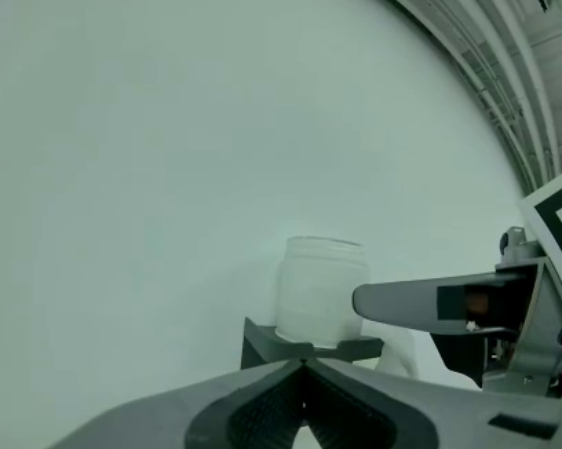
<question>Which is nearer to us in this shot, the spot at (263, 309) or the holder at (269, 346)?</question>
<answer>The holder at (269, 346)</answer>
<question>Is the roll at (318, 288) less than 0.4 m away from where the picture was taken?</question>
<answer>Yep</answer>
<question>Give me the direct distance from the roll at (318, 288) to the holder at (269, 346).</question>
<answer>0.068 m</answer>
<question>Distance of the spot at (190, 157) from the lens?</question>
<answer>0.232 m</answer>
